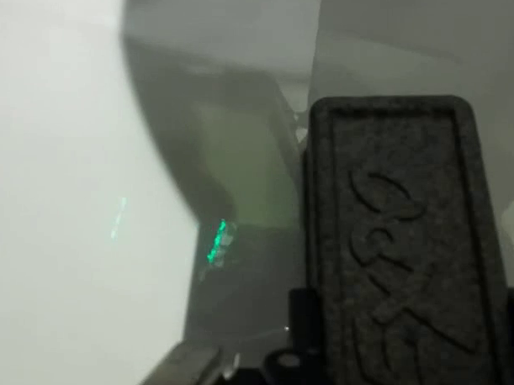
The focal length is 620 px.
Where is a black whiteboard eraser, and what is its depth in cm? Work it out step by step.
Location: (406, 248)
Edges: (320, 297), (501, 263)
Apparent size = √((501 − 320)² + (297 − 263)²) = 184 px
Physical size ≈ 4.7 cm
Distance from the camera = focal length × physical size / apparent size = 620 × 4.7 / 184 = 15.8 cm
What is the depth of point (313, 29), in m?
0.23
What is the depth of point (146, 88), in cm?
21.5
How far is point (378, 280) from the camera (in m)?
0.15
